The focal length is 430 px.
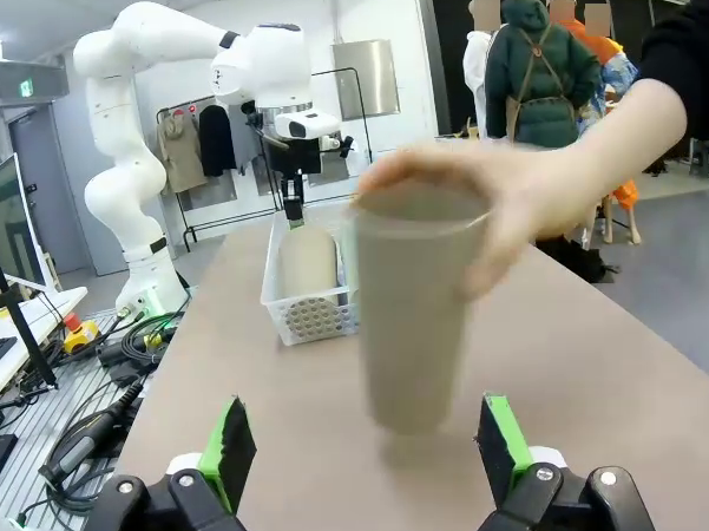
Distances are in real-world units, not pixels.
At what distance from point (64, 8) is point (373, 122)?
3101mm

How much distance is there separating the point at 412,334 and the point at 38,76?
4.661 meters

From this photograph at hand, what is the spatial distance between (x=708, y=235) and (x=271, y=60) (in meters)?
3.407

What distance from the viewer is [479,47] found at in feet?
6.726

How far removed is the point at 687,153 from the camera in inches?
172.17

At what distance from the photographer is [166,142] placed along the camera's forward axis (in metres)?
3.712

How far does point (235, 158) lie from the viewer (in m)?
3.872

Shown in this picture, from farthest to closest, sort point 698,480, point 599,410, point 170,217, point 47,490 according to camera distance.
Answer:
point 170,217
point 47,490
point 599,410
point 698,480

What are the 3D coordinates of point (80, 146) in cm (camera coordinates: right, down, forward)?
(-282.7, -125.1, 369.7)

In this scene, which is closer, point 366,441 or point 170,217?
point 366,441

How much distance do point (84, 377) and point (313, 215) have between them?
26.94 inches

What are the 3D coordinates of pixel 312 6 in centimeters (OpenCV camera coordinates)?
(-42.0, -253.9, 366.6)

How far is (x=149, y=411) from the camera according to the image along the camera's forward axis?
17.16 inches

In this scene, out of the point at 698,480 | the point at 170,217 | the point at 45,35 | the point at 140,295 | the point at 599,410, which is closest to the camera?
the point at 698,480

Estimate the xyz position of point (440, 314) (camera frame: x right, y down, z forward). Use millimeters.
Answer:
(52, 29, 254)

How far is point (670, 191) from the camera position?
11.464 ft

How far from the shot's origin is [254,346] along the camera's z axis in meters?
0.538

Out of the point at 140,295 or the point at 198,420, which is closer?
the point at 198,420

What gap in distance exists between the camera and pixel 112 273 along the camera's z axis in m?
4.182

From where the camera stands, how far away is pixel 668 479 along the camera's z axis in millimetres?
235

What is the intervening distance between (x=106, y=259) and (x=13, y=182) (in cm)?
383.3

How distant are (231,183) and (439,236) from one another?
163.75 inches

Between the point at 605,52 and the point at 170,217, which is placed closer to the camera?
the point at 605,52
